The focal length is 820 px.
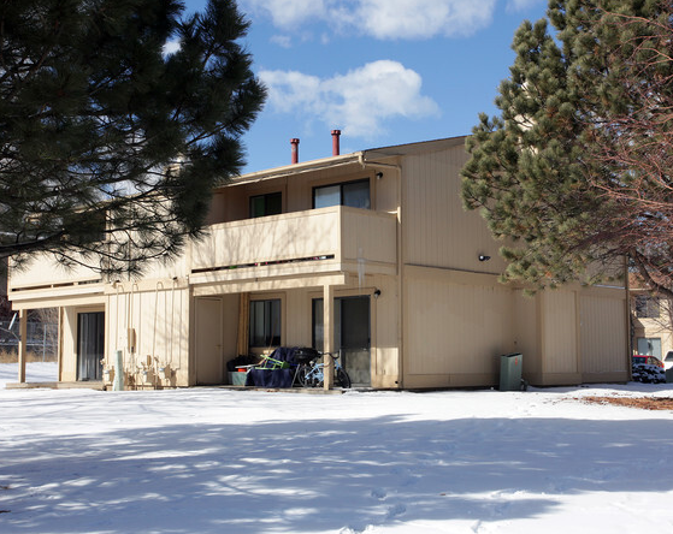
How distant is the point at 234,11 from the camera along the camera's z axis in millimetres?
8841

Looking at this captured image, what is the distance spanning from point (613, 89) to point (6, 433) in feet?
38.3

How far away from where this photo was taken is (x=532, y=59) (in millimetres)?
17697

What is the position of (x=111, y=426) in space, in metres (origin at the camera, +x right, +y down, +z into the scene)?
(-3.35, 2.37, 12.14)

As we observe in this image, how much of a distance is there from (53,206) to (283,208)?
13.3m

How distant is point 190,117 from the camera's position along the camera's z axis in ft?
27.9

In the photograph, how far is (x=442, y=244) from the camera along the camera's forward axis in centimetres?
2003

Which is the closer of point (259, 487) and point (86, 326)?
point (259, 487)

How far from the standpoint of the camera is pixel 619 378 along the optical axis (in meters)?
24.4

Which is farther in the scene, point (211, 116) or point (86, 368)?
point (86, 368)

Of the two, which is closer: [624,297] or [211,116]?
[211,116]

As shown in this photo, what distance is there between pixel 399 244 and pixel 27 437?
10.0m

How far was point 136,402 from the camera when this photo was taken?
15.6 m

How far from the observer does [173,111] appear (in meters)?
8.49

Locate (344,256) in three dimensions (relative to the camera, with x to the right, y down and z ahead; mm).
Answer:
(181, -220, 17565)

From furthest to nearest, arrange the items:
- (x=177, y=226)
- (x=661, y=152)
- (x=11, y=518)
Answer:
(x=177, y=226), (x=661, y=152), (x=11, y=518)

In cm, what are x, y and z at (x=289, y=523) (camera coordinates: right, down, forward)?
(-36, 196, 623)

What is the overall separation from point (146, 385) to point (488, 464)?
1443 centimetres

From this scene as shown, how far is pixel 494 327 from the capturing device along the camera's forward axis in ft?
70.1

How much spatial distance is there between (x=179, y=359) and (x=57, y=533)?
14898 millimetres

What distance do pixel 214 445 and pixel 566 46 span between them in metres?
11.6

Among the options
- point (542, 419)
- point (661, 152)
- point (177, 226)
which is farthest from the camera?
point (542, 419)

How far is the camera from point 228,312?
71.1ft
